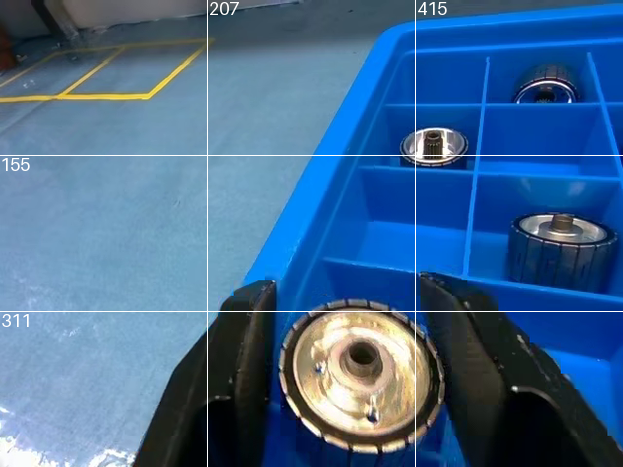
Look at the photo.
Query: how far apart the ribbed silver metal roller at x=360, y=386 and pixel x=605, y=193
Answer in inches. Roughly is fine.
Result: about 5 inches
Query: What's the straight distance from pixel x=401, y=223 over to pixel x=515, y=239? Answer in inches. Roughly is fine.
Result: about 2 inches
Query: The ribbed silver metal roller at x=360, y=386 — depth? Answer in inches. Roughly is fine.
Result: about 4 inches
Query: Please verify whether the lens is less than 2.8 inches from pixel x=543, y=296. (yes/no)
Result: no
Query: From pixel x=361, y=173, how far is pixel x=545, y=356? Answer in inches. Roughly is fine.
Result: about 5 inches
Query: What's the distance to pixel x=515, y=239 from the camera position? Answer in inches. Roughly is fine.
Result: about 6 inches
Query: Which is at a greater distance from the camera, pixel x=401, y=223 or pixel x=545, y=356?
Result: pixel x=401, y=223
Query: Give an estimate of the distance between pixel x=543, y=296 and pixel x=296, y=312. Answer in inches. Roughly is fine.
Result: about 3 inches
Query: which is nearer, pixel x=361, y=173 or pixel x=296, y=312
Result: pixel x=296, y=312
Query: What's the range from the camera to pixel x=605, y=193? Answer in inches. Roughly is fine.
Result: about 6 inches
